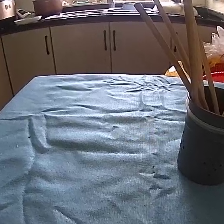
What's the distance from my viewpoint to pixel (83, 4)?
Close to 188 centimetres.
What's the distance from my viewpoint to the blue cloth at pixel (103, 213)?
Close to 25 centimetres.
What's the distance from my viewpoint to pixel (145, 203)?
Close to 26 centimetres.
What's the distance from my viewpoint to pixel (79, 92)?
Close to 54 centimetres.
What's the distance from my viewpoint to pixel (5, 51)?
Close to 156 centimetres.
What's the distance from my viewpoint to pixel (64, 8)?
Close to 191 centimetres.
